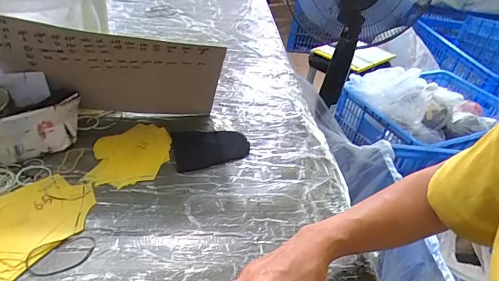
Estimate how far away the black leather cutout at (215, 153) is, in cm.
57.9
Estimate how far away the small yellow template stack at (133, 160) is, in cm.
54.7
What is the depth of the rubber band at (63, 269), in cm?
39.0
